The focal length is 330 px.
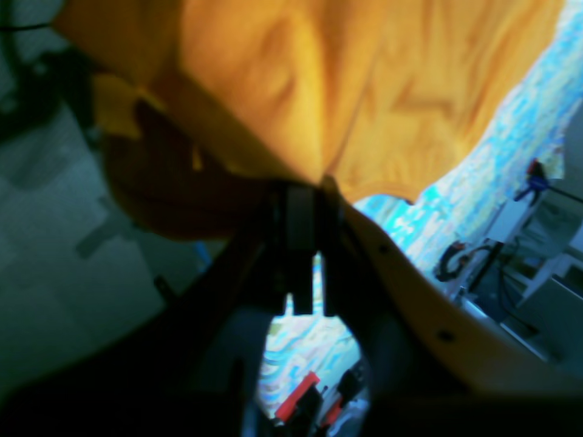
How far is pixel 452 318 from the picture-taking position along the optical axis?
2.36 inches

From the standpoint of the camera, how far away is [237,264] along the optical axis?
0.078 metres

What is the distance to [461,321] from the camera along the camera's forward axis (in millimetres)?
59

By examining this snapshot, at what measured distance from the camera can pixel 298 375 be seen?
12.66 inches

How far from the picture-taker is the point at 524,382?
4.8cm

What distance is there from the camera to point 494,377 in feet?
0.161
